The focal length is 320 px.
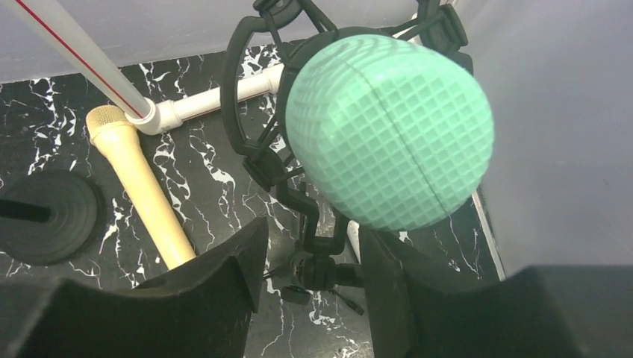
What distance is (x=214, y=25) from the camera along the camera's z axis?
40.6cm

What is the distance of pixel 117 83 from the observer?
0.951 ft

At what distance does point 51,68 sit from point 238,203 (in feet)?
0.938

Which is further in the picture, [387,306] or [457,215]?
[457,215]

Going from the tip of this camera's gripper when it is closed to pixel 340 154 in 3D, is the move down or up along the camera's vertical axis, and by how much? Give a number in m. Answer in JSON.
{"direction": "up", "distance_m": 0.028}

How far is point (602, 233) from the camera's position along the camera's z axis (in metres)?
0.308

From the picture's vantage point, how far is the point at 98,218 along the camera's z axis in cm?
36.9

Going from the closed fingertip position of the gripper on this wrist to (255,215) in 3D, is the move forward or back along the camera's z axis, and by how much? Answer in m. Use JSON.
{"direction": "forward", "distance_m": 0.250}

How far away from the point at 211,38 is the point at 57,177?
25.2 centimetres

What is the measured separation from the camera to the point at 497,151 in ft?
1.417

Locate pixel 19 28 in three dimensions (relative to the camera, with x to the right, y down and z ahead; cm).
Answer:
(-31.4, -16.2, 33.8)

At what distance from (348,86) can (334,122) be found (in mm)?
11

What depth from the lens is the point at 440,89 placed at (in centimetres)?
9.3

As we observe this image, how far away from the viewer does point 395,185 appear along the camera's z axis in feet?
0.336

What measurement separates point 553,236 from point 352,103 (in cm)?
38.5

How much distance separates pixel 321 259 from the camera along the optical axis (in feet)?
0.521

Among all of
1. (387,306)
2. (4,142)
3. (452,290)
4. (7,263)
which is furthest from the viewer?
(4,142)

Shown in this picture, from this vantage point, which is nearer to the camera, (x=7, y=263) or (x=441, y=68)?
(x=441, y=68)

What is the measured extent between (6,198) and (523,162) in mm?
602

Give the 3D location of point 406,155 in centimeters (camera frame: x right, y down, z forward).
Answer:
(2.7, -0.8, 9.8)

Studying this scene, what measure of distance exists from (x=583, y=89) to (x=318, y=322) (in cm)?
36.6

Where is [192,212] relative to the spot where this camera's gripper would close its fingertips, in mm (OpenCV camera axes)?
(-148, 17, 242)

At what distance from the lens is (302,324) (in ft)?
1.240

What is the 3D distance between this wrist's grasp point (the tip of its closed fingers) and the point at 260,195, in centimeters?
26.6

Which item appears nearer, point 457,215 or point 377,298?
point 377,298

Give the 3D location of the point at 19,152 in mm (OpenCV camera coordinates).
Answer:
(-355, -36, 382)

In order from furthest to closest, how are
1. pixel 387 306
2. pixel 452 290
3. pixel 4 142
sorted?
pixel 4 142 → pixel 387 306 → pixel 452 290
